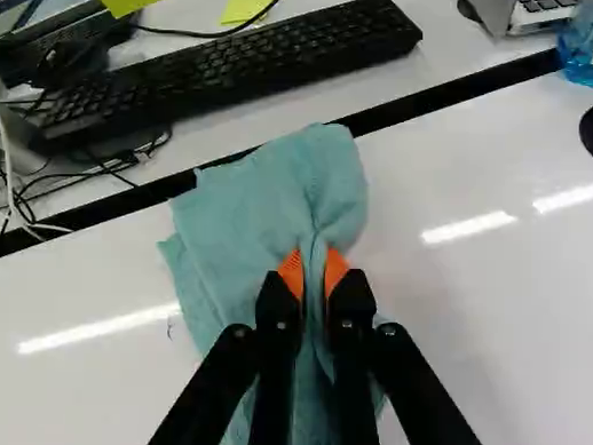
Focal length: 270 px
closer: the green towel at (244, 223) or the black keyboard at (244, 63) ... the green towel
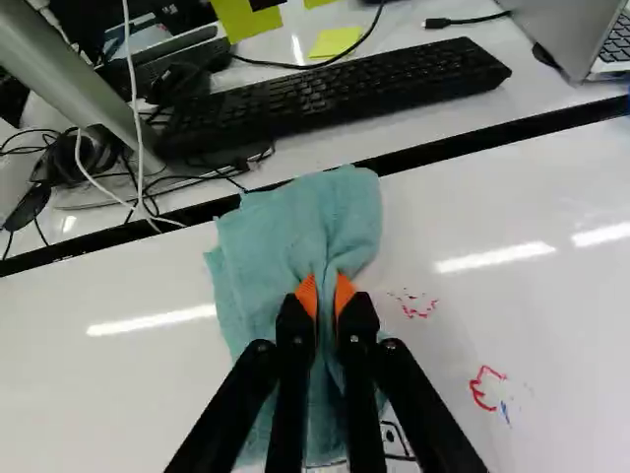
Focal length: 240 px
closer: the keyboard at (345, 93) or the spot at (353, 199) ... the spot at (353, 199)
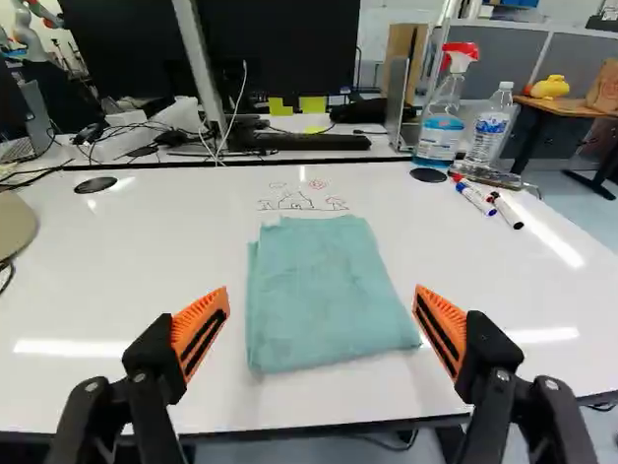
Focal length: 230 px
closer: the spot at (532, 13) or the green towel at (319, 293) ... the green towel at (319, 293)
